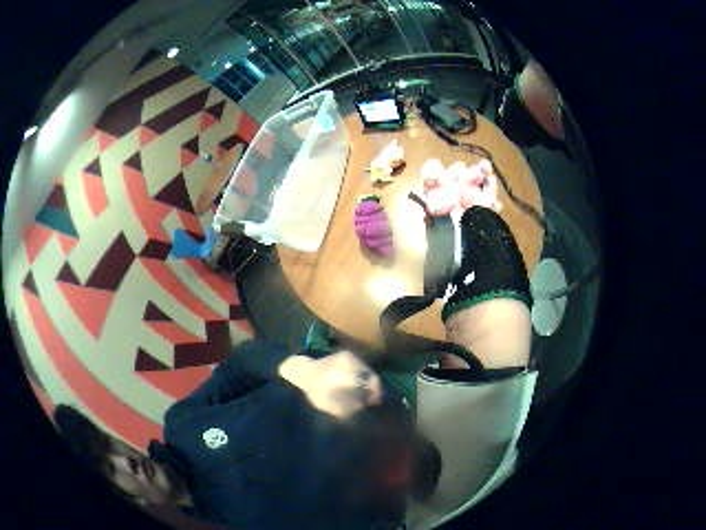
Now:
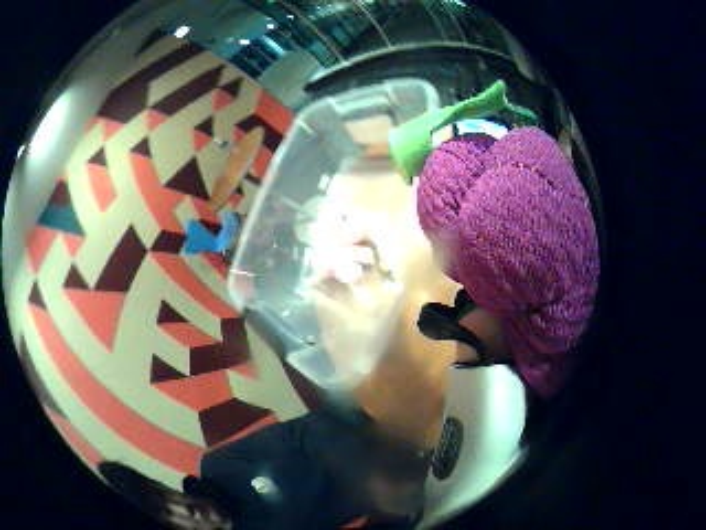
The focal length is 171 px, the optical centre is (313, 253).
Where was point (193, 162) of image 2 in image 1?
[179, 177]
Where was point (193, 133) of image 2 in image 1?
[180, 151]
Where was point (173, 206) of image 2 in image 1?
[160, 217]
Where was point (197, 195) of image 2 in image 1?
[183, 207]
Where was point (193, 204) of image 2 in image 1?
[178, 216]
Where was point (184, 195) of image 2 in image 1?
[171, 207]
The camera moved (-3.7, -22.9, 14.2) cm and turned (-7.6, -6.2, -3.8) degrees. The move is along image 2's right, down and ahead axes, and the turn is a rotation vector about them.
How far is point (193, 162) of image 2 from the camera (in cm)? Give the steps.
Same point in image 1: (179, 177)
Lens distortion: too large to triangulate
Depth by eye ≈ 145.8 cm
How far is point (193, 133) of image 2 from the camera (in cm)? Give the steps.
Same point in image 1: (180, 151)
Lens distortion: too large to triangulate
Depth by eye ≈ 133.6 cm
